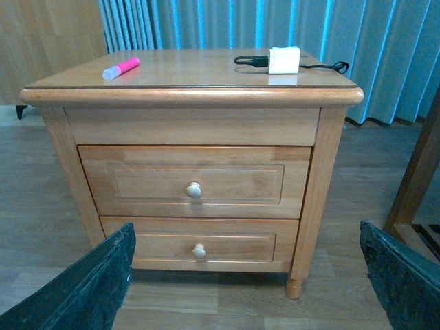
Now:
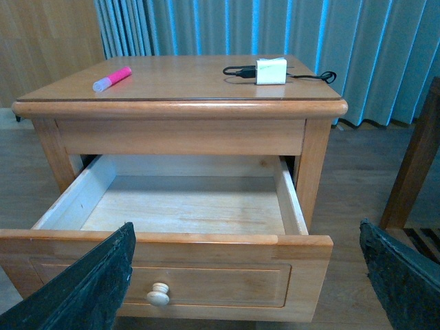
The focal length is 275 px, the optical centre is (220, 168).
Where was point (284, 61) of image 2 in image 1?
[298, 50]
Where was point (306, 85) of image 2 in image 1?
[320, 74]
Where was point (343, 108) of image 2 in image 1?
[359, 96]
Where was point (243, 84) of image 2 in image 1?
[255, 73]
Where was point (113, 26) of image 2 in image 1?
[117, 22]
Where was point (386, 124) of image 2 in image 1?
[390, 122]
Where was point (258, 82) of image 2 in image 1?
[271, 71]
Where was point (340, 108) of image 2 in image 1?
[356, 96]
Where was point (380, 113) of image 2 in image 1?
[384, 112]
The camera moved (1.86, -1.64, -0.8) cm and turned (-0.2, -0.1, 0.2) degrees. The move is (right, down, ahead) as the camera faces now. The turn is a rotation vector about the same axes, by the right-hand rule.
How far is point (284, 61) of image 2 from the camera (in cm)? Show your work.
In image 1: (298, 50)
Lens distortion: small
Corrected for the turn = (298, 50) rotated by (0.2, 0.1, -0.2) degrees = (298, 49)
Parallax in x = 298 - 284 = 14 px
Pixels from centre = 298 - 220 = 78 px
Depth = (focal length * move right - pixels from centre * move ahead) / parallax = (275 * 1.86 - 78 * (-0.8)) / 14 = (511.5 - (-62.4)) / 14 = 573.9 / 14 = 41.0 cm
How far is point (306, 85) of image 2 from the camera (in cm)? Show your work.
In image 1: (320, 74)
Lens distortion: small
Corrected for the turn = (320, 74) rotated by (0.2, 0.1, -0.2) degrees = (320, 73)
Parallax in x = 320 - 306 = 14 px
Pixels from centre = 320 - 220 = 100 px
Depth = (focal length * move right - pixels from centre * move ahead) / parallax = (275 * 1.86 - 100 * (-0.8)) / 14 = (511.5 - (-80)) / 14 = 591.5 / 14 = 42.2 cm
